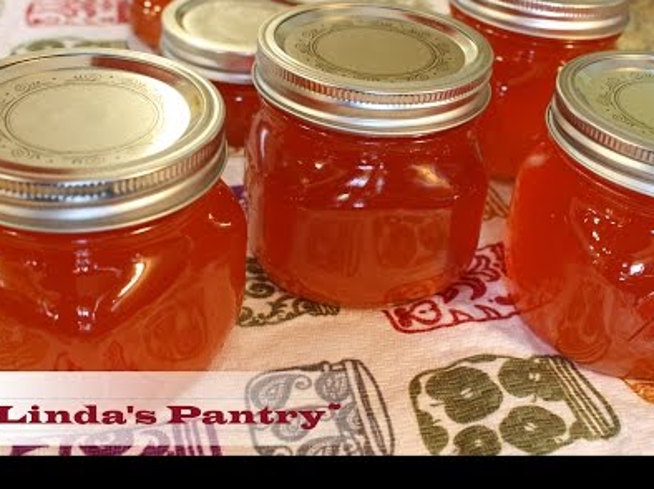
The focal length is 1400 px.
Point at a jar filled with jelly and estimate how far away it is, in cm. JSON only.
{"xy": [366, 151], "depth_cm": 51.8}
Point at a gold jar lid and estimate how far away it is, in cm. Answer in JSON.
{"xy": [374, 68], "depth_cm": 53.3}
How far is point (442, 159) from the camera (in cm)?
53.2
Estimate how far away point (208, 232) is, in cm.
48.9
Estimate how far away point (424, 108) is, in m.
0.514
